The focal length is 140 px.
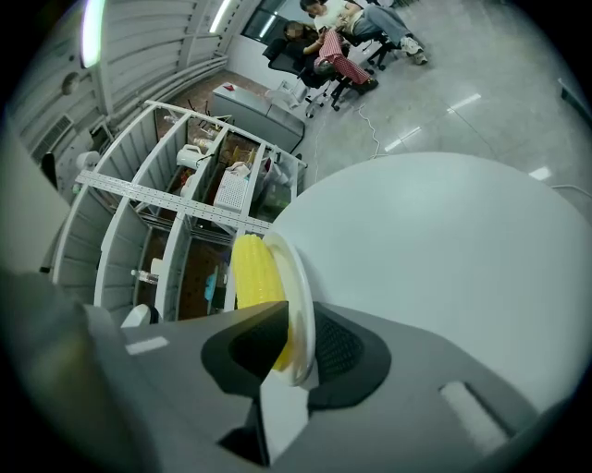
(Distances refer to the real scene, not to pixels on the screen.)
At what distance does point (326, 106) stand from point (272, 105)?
2.612 feet

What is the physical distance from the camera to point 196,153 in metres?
0.94

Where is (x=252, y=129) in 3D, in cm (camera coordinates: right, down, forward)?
(-65.3, -150.5, 167.9)

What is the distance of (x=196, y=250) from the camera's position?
119.9 cm

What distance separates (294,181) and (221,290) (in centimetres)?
112.0

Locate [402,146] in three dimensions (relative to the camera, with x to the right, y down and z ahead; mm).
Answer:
(625, -528, 636)

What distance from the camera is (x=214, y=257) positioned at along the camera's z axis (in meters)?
1.29

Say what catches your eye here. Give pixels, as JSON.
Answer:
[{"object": "corn", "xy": [252, 272]}, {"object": "table", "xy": [444, 260]}, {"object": "plate", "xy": [294, 278]}]

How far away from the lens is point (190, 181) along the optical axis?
0.82 m

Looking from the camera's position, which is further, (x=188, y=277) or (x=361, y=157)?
(x=188, y=277)

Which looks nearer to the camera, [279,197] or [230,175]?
[230,175]

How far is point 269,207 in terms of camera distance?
124.5cm

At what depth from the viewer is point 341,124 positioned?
3.824 ft

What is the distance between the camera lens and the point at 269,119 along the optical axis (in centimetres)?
157.5

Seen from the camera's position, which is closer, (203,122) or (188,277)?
(188,277)

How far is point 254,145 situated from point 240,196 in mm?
983

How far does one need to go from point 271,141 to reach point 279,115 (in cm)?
40.6

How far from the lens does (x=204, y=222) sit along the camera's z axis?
126.8 centimetres
